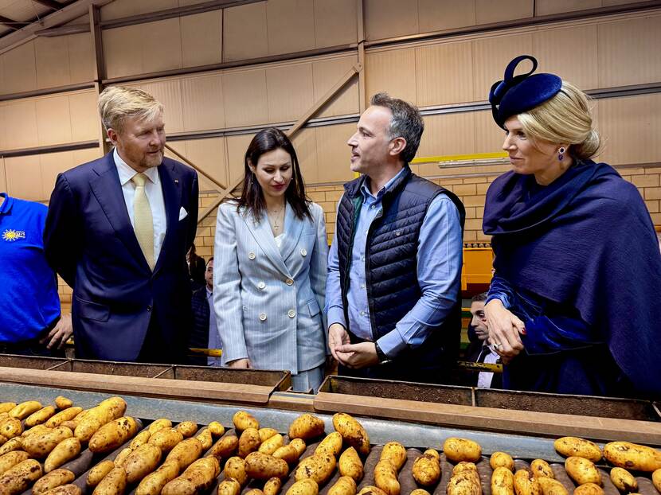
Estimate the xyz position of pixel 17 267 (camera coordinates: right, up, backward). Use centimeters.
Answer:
(-144, -9, -227)

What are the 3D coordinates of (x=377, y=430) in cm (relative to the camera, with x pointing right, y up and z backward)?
(11, -44, -119)

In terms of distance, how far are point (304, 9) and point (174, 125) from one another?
256 centimetres

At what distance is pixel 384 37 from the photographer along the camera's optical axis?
6.31 m

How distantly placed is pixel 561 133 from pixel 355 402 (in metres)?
0.94

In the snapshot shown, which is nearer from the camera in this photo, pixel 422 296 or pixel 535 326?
pixel 535 326

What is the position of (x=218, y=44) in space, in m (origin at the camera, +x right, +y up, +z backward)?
(-1.60, 2.89, -7.07)

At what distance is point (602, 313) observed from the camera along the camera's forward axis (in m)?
1.33

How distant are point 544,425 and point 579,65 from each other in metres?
5.68

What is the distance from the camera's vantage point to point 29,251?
2.29m

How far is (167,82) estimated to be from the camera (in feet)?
24.3

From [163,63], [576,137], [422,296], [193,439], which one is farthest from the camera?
[163,63]

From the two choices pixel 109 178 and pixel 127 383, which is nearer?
pixel 127 383

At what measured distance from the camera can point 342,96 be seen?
259 inches

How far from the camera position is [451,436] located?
1130mm

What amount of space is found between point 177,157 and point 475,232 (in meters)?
4.58

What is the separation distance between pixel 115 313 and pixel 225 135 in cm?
560

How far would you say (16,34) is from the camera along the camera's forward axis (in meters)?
8.05

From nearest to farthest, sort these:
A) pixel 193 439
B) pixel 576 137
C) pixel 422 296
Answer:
pixel 193 439 < pixel 576 137 < pixel 422 296

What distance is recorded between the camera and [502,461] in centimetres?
104

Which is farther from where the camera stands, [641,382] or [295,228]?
[295,228]

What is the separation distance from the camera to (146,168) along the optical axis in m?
2.05

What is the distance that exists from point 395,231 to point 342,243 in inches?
9.7
